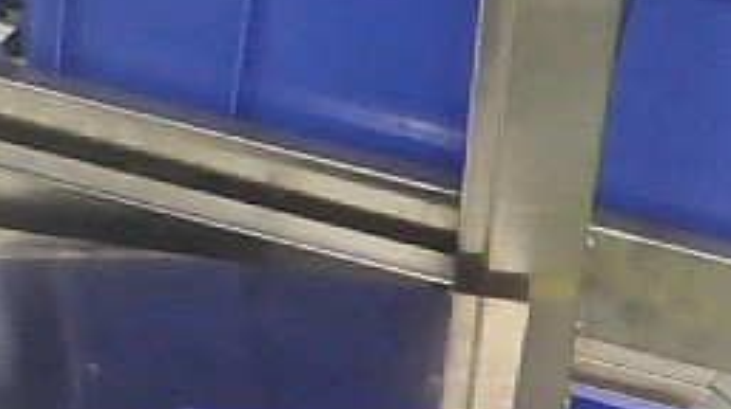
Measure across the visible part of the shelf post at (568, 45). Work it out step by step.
Physical size ≈ 6.2 cm
Endpoints: (480, 34), (616, 51)
Apparent size = sqrt((616 - 480)^2 + (51 - 34)^2) = 137 px
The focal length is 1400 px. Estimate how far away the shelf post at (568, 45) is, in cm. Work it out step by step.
Depth = focal length * physical size / apparent size = 1400 * 6.2 / 137 = 63.4 cm
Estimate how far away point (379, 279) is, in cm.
71.7
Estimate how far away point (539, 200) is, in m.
0.681
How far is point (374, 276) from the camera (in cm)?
72.2
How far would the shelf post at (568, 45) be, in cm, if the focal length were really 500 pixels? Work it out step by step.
Depth = focal length * physical size / apparent size = 500 * 6.2 / 137 = 22.6 cm
